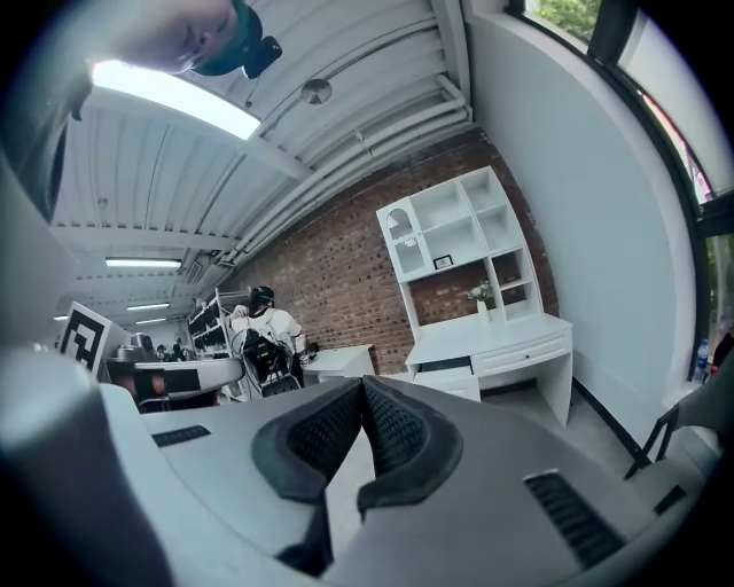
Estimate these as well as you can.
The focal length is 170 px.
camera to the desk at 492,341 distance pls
Estimated at 0.87m.
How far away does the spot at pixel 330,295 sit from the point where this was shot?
Estimated at 1.99m.
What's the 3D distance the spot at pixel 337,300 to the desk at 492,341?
Roughly 1.53m in a straight line.
